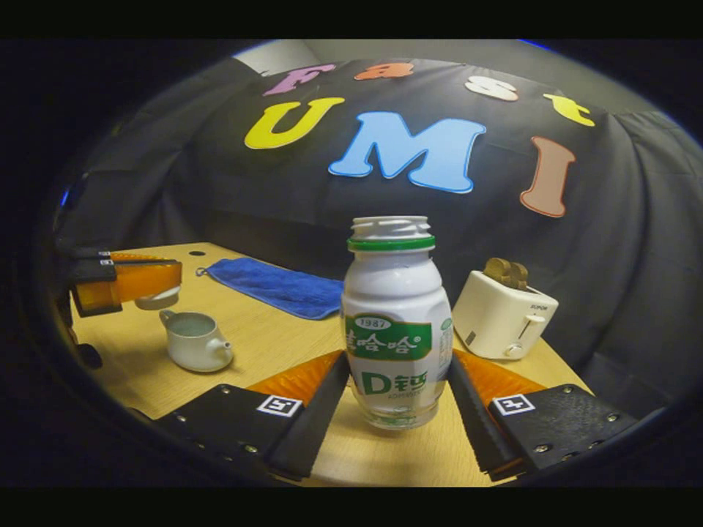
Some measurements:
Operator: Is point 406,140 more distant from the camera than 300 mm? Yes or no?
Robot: Yes
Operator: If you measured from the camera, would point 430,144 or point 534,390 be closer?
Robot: point 534,390
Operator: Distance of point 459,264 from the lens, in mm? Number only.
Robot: 475
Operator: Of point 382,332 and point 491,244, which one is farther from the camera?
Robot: point 491,244
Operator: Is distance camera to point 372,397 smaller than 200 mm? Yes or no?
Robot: Yes
